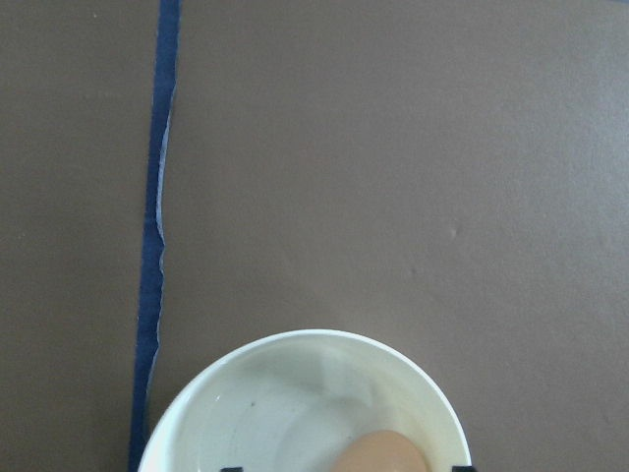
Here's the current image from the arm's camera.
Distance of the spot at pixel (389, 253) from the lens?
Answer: 8.7 inches.
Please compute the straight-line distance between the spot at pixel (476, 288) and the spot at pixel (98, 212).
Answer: 7.1 inches.
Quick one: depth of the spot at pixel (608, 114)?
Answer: 9.5 inches.
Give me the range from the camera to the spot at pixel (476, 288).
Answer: 8.9 inches.
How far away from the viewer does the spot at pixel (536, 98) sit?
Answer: 9.3 inches.
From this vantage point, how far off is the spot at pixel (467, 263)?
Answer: 8.9 inches.
